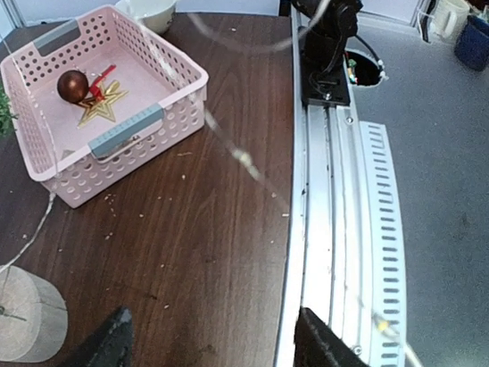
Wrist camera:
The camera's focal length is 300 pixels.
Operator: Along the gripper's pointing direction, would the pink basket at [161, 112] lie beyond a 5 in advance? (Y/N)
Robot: Y
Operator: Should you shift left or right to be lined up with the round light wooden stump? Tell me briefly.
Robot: Left, judging by the image.
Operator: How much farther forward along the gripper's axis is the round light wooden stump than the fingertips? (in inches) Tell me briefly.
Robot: Roughly 2.3 in ahead of the tips.
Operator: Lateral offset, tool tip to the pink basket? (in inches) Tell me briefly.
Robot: It's 2.1 in to the left.
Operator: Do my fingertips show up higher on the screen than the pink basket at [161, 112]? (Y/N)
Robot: N.
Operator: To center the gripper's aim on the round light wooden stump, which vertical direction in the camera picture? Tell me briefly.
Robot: Move down in the image.
